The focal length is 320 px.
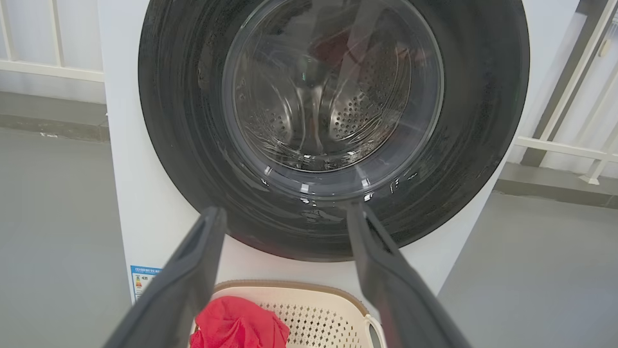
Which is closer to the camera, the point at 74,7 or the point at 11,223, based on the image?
the point at 11,223

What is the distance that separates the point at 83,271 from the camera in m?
0.62

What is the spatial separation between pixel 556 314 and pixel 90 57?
5.062ft

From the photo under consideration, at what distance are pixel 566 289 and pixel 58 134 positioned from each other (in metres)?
1.63

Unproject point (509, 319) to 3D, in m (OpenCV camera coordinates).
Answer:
(0.453, 0.330, 0.750)

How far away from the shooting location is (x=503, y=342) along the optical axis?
0.69 metres

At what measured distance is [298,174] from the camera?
0.49 m

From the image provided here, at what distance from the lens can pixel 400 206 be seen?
46.0 cm

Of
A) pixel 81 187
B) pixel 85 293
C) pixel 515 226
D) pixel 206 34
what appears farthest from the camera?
pixel 515 226

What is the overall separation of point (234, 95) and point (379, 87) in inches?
7.69

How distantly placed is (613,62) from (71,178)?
1.95m

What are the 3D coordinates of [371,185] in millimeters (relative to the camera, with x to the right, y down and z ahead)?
(92, 18, 490)

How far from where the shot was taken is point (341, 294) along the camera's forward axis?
21.52 inches

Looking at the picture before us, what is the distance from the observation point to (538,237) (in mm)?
1088

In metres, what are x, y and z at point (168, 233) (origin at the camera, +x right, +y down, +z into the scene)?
(-0.215, 0.091, 0.481)

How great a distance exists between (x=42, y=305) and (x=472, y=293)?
0.91 meters

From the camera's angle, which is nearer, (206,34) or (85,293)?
(206,34)

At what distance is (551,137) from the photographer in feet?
4.64

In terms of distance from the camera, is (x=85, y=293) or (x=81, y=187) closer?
(x=85, y=293)

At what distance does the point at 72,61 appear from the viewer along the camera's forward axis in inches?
40.50

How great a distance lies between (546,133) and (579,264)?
630 mm

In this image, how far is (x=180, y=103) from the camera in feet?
1.21

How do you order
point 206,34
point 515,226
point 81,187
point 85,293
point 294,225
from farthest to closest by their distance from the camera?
point 515,226, point 81,187, point 85,293, point 294,225, point 206,34
